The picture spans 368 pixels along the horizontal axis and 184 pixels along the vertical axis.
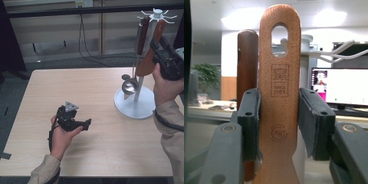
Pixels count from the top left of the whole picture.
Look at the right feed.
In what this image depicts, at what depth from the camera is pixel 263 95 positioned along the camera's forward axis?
93 mm

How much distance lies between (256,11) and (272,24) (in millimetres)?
3976

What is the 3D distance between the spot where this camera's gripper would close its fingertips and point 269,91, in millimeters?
22

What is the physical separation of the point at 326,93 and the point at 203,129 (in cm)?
129.3

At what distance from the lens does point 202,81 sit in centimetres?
449.4

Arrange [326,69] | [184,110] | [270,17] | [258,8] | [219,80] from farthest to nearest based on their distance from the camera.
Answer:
1. [219,80]
2. [258,8]
3. [326,69]
4. [184,110]
5. [270,17]

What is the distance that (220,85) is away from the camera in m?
4.811

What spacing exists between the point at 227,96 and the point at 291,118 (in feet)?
16.040

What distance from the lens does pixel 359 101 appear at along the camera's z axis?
1.608 m

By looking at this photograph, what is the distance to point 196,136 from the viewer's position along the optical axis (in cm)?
167.5

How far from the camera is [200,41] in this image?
16.159 ft

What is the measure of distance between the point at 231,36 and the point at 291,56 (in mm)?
5136

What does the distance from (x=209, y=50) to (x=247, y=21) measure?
5.386 feet

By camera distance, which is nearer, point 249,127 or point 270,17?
point 249,127

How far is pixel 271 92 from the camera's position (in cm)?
9.2

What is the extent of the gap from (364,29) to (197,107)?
454.7 cm

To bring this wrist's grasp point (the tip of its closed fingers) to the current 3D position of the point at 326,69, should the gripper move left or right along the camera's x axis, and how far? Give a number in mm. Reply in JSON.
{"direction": "right", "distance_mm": 495}

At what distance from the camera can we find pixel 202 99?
199.5 cm

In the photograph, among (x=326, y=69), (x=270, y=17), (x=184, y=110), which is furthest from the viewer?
(x=326, y=69)

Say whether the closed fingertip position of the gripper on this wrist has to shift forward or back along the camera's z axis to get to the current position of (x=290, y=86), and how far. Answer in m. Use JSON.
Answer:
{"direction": "back", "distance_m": 0.021}

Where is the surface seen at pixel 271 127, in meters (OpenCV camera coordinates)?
(-0.003, 0.020, 0.095)

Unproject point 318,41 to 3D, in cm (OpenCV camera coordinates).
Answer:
(116.3, -140.7, 468.1)

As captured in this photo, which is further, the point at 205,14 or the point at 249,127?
the point at 205,14

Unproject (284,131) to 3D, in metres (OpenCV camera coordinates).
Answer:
(0.005, 0.022, 0.095)

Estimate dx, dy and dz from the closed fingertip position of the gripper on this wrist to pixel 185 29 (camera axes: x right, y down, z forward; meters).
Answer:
(-0.694, -0.488, 1.115)

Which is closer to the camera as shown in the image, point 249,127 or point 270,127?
point 249,127

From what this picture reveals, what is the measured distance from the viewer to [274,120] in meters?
0.094
